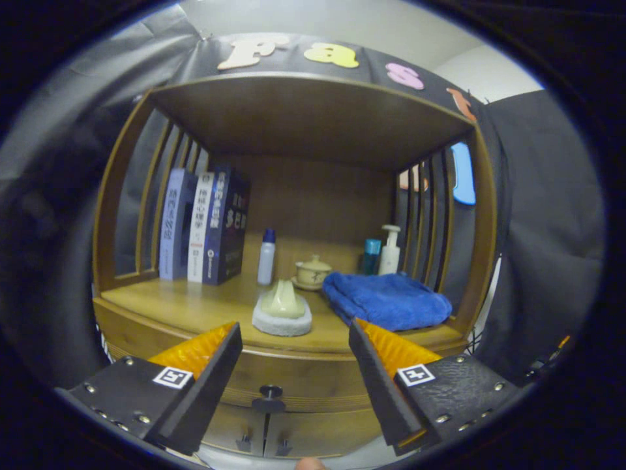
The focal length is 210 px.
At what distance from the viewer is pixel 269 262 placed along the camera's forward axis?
1.417 feet

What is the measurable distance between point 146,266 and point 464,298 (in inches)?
21.07

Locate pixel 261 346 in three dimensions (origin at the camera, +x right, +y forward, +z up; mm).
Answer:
(-51, 185, -131)

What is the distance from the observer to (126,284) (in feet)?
0.773

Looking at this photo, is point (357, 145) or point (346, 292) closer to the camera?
point (346, 292)

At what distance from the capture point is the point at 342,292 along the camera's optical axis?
0.997ft

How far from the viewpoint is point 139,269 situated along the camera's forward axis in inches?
10.79

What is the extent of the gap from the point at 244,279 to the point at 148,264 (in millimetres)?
216

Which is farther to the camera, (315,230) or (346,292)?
(315,230)

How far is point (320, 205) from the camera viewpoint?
549 mm

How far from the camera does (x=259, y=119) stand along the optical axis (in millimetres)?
343

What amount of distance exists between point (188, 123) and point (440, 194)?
54.4cm

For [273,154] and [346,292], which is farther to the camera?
[273,154]

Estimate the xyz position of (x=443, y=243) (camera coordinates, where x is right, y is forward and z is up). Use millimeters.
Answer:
(238, 338, -14)

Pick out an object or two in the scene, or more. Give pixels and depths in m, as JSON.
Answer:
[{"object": "bench", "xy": [189, 307], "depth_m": 0.241}, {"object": "folded blue towel", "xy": [388, 299], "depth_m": 0.250}, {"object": "saucer", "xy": [308, 286], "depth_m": 0.419}, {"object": "white pump bottle", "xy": [389, 249], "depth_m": 0.461}, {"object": "drawer knob", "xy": [270, 392], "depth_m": 0.163}]

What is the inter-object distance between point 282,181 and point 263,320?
0.429 meters

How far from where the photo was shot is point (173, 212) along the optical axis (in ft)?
1.104

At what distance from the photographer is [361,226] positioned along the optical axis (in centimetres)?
55.3
